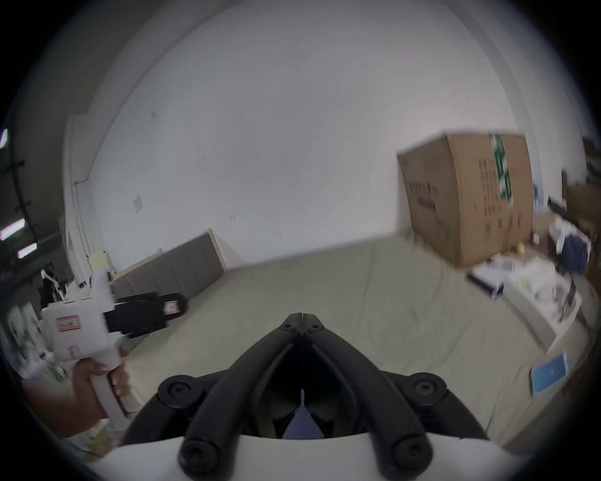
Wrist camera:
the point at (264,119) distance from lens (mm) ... 1030
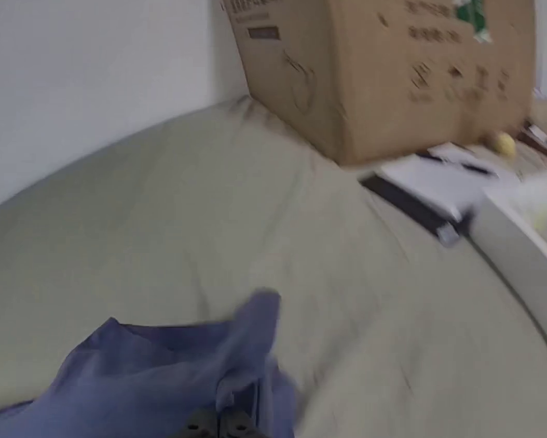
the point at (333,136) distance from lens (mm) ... 482
